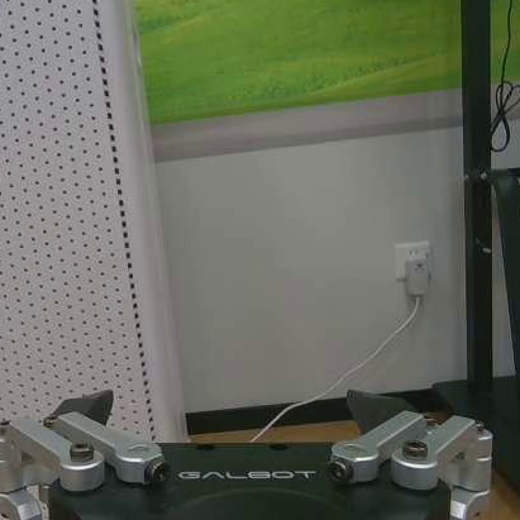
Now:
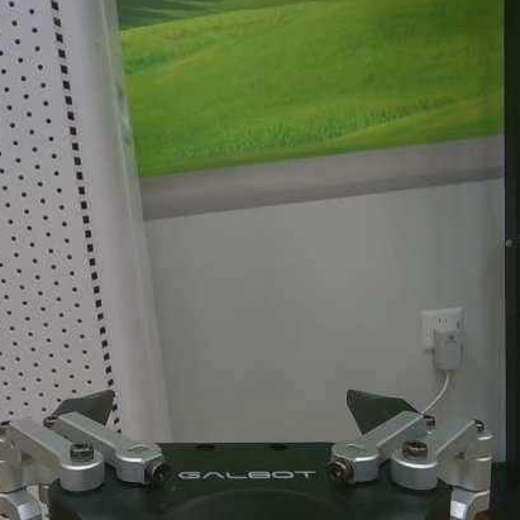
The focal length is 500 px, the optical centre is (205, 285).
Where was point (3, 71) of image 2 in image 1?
[49, 1]
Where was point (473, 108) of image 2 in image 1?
[438, 63]
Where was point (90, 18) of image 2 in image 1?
out of view
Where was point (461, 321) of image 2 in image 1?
[429, 253]
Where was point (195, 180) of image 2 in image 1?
[196, 127]
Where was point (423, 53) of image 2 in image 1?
[394, 16]
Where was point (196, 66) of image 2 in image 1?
[198, 27]
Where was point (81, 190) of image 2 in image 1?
[106, 93]
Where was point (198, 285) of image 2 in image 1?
[198, 220]
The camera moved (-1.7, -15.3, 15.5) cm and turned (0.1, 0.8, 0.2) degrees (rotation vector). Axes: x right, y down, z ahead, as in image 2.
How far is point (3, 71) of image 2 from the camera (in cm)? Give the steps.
Same point in image 1: (49, 1)
Lens distortion: small
With the camera's turn undone = (49, 1) rotated by (-0.1, -0.8, -0.2) degrees = (40, 1)
Parallax in y = 1 - 71 = -70 px
Pixels from centre = 1 - 285 = -284 px
Depth = (focal length * move down - pixels from centre * move ahead) / parallax = (500 * (-15.3) - (-284) * 15.5) / (-70) = (-7650 - (-4402)) / (-70) = -3248 / (-70) = 46.4 cm
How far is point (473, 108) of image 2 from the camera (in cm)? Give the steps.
Same point in image 1: (438, 63)
Lens distortion: small
With the camera's turn undone = (438, 63) rotated by (-0.1, -0.8, -0.2) degrees = (429, 65)
Parallax in x = 429 - 473 = -44 px
Pixels from centre = 429 - 205 = 224 px
Depth = (focal length * move right - pixels from centre * move ahead) / parallax = (500 * (-1.7) - 224 * 15.5) / (-44) = (-850 - 3472) / (-44) = -4322 / (-44) = 98.2 cm
